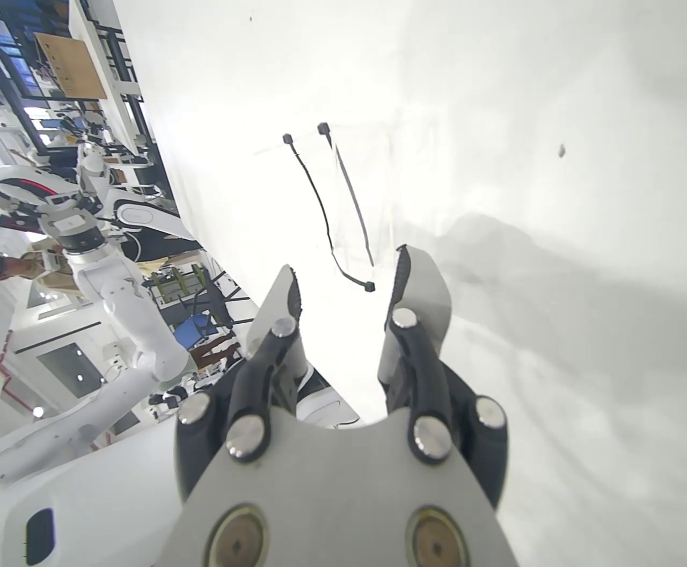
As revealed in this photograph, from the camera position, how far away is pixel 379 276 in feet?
0.604

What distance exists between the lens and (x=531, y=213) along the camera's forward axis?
0.104m

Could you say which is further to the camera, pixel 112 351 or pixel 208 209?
pixel 112 351

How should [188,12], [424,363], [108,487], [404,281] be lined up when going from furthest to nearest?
[108,487], [188,12], [404,281], [424,363]

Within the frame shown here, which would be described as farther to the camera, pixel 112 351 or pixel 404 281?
pixel 112 351

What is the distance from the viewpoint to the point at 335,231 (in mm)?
204

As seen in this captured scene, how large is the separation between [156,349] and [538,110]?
847 mm

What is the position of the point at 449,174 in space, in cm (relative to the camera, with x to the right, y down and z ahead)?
(5.2, -4.9, 12.3)

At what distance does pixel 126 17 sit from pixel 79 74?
1.272m

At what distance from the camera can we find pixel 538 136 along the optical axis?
0.095 metres

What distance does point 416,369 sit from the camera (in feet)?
0.230

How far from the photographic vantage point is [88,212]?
47.0 cm

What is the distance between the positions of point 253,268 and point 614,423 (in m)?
0.392

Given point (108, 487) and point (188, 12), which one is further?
point (108, 487)

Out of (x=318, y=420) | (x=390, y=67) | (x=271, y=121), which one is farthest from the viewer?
(x=318, y=420)

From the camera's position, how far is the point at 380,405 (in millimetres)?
244

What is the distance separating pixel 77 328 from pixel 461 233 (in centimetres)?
623.5

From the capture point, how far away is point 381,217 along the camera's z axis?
0.539ft

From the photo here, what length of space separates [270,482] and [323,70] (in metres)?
0.205

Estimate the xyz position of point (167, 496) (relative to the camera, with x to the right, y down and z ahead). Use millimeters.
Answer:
(-283, 355, 369)

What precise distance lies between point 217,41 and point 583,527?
46.2 cm

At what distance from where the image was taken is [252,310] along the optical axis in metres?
3.135

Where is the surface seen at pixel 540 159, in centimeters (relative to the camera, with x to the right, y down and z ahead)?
(7.6, -4.4, 9.6)
